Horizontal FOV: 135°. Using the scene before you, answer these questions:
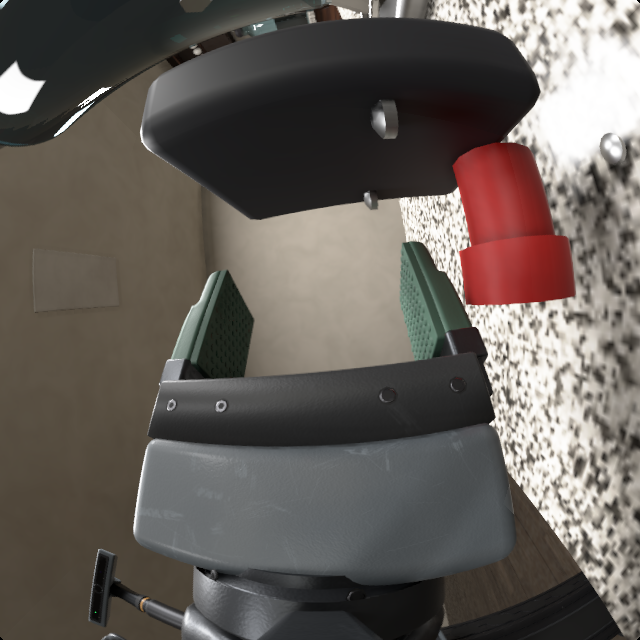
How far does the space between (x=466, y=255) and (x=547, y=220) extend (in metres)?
0.032

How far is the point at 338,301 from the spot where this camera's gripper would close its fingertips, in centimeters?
338.2

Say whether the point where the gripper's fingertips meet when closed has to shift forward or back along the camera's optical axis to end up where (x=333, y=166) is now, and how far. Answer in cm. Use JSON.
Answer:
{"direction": "back", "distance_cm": 5.0}

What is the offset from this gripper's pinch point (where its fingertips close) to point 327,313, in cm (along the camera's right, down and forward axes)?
(9.8, -6.7, 339.7)

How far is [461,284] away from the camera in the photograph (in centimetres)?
24.5

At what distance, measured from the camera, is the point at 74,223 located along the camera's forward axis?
144.4cm

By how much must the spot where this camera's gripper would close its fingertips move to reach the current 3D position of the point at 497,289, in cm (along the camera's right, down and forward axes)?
(5.3, 0.8, -6.2)

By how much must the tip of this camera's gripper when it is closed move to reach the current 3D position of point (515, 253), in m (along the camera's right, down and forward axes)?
(0.057, -0.002, -0.068)

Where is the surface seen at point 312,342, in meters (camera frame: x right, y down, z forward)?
(-0.099, 0.298, 3.584)

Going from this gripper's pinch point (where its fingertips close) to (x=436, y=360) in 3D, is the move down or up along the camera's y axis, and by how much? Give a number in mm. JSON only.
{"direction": "down", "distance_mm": 27}

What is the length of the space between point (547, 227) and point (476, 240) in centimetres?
2.6

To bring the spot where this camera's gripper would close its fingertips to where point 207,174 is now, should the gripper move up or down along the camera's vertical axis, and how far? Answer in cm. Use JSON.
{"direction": "up", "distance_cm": 2.8}

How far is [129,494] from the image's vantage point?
1599 millimetres

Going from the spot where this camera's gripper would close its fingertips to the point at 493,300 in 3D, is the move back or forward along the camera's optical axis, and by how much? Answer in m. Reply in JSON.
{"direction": "back", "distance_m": 0.060}

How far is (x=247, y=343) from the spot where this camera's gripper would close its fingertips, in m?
0.046

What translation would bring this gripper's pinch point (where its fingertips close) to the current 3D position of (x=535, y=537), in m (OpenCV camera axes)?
(1.265, 1.293, 0.721)

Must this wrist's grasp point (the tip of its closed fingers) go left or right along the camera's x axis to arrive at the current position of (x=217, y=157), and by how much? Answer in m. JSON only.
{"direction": "left", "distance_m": 0.028}

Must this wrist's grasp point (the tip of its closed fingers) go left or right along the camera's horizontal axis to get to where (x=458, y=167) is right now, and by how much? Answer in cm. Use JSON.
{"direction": "right", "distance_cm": 5.0}

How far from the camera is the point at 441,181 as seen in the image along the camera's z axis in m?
0.097

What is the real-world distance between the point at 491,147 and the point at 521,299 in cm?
5.0
